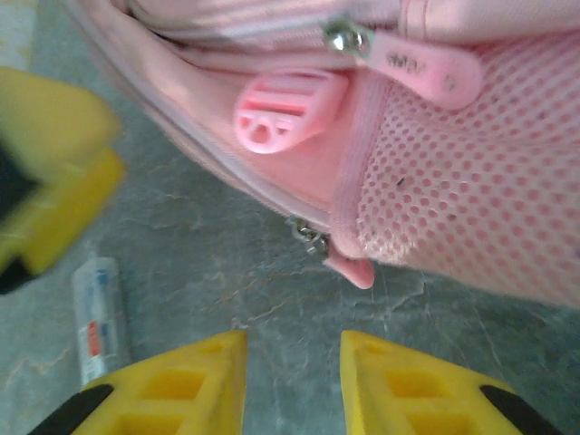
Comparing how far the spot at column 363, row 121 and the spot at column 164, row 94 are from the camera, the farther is the spot at column 164, row 94.
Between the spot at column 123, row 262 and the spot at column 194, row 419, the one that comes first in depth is the spot at column 194, row 419.
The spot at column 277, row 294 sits 17.9 cm from the camera.
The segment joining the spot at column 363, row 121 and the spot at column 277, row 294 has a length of 10.3 cm.
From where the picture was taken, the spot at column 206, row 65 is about 14.3 cm away.
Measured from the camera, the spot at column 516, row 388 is 11.6 cm away.
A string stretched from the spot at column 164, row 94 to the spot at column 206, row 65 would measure 2.1 cm.
